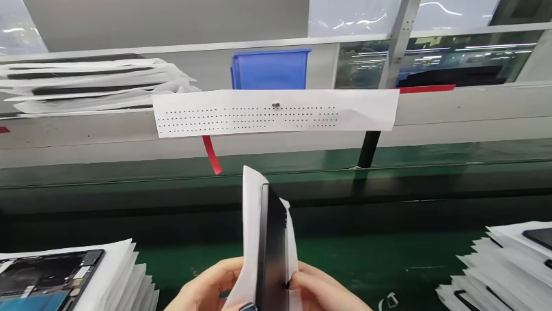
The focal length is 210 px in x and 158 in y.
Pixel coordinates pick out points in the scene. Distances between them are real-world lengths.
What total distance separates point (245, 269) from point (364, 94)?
11.16 inches

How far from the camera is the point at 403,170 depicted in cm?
116.3

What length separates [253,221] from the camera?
0.194 m

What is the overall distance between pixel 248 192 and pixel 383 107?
0.216 m

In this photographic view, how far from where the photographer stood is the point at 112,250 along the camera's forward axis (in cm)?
26.1

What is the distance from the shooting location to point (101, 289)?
0.647ft

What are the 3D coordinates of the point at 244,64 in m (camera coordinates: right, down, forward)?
(-0.089, -0.310, 0.592)

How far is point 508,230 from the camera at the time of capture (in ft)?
1.044

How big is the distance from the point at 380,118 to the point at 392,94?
0.037m

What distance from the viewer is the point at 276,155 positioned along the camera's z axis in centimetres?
177.8

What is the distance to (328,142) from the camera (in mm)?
1358

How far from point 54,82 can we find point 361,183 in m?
1.241

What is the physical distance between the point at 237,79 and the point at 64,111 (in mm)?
449

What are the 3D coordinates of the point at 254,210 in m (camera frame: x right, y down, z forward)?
(-0.022, 0.073, 0.202)

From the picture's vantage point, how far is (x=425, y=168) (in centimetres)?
114.8

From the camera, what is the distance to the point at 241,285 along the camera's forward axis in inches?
6.09

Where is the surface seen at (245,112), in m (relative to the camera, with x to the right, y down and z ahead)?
(-0.038, -0.065, 0.258)
